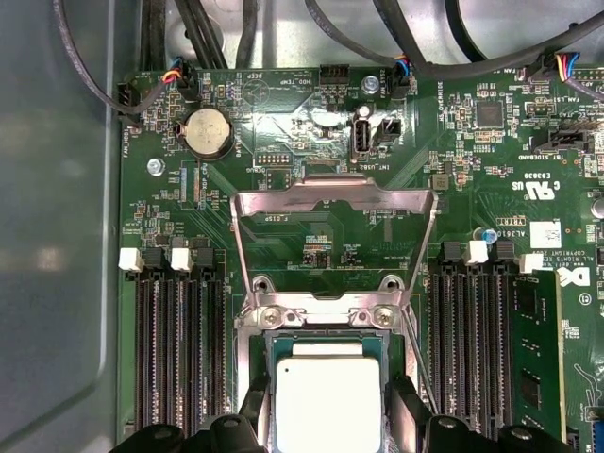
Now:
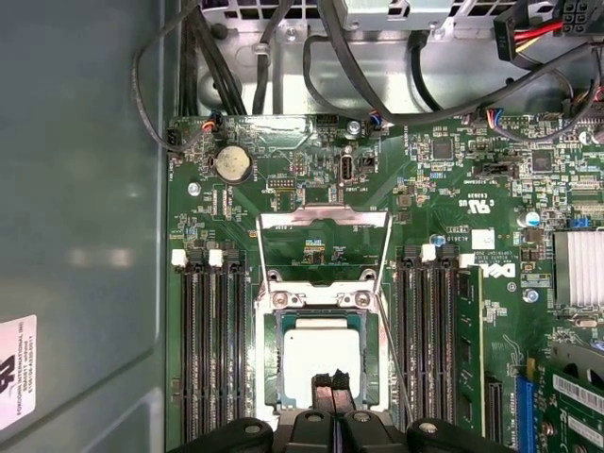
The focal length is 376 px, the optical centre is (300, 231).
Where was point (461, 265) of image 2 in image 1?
[524, 270]
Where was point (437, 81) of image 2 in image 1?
[480, 27]
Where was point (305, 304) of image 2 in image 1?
[305, 323]
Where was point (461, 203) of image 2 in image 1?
[515, 186]
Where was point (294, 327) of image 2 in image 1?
[291, 354]
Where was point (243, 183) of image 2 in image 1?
[221, 159]
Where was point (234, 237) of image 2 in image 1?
[210, 232]
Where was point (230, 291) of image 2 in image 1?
[203, 304]
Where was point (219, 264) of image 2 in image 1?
[186, 268]
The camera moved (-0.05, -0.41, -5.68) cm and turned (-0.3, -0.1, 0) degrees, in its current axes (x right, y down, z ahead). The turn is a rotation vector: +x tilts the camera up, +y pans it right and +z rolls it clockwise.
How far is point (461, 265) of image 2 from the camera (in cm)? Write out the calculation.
In image 1: (524, 270)
Lens distortion: small
Corrected for the turn = (524, 270) rotated by (0.3, 0.1, 0) degrees = (525, 268)
Parallax in x = 525 - 461 = 64 px
Pixels from centre = 525 - 300 = 225 px
Depth = (focal length × move right - pixels from centre × move ahead) / parallax = (376 × (-0.05) - 225 × (-5.68)) / 64 = (-18.8 - (-1278)) / 64 = 1259.2 / 64 = 19.7 cm
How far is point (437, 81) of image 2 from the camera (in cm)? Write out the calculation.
In image 1: (480, 27)
Lens distortion: small
Corrected for the turn = (480, 27) rotated by (0.3, 0.1, 0) degrees = (481, 24)
Parallax in y = 24 - 81 = -57 px
Pixels from centre = 24 - 231 = -207 px
Depth = (focal length × move down - pixels from centre × move ahead) / parallax = (376 × (-0.41) - (-207) × (-5.68)) / (-57) = (-154.16 - 1175.76) / (-57) = -1329.92 / (-57) = 23.3 cm
